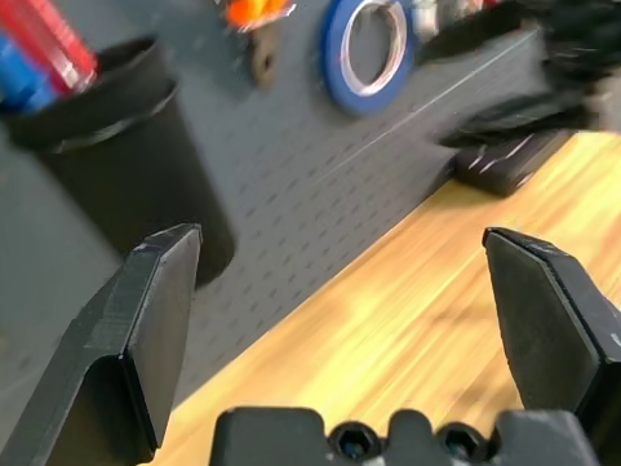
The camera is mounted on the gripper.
(1) ok so the surface at (351, 29) and the surface at (425, 205), which one is further away from the camera in this shot
Solution: The farther one is the surface at (425, 205).
(2) Measured from the camera, is the surface at (469, 349) farther than the surface at (124, 270)? (Y/N)
Solution: Y
(3) Estimate the distance between the camera and the surface at (131, 56). [centimeters]
Solution: The depth is 26.2cm.
(4) Estimate the camera's range to the surface at (278, 1). [centimeters]
Solution: It's roughly 32.8cm from the lens.
(5) What's the length of the vector from the surface at (413, 331) to the surface at (124, 270)? [centimeters]
Solution: approx 40.7cm
(6) Compute the depth of the surface at (413, 331) in camera coordinates. [centimeters]
Solution: 47.4cm, roughly.
(7) Give the 3D distance separating the surface at (131, 56) and the surface at (425, 205). [centimeters]
Solution: Close to 42.1cm.
